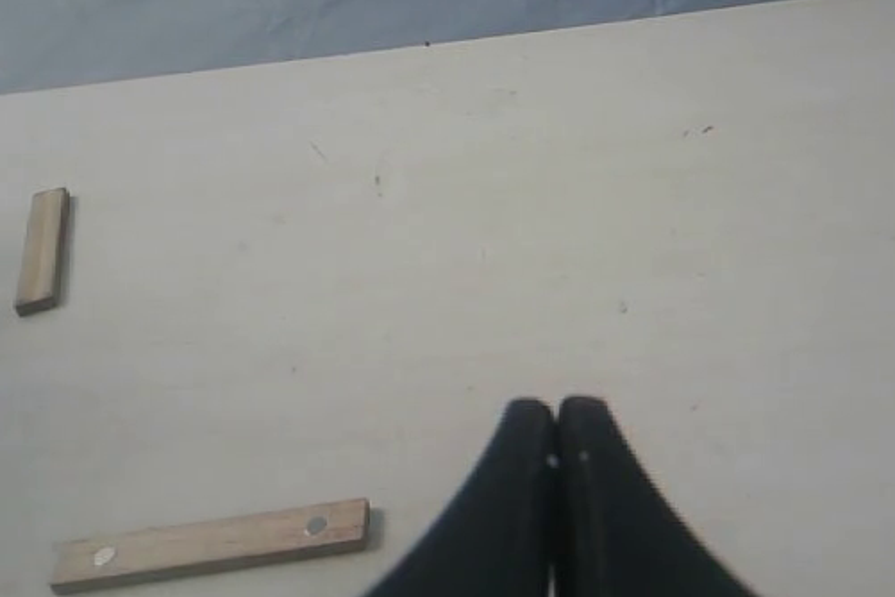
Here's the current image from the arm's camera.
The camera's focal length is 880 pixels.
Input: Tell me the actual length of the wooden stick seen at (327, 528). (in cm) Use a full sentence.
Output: Based on the photo, the length of the wooden stick seen at (327, 528) is estimated at 11.2 cm.
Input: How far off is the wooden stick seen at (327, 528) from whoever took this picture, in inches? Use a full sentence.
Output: The wooden stick seen at (327, 528) appears at a camera distance of 12.7 in.
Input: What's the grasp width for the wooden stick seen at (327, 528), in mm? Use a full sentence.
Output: A grasp on the wooden stick seen at (327, 528) requires a jaw opening of about 19 mm.
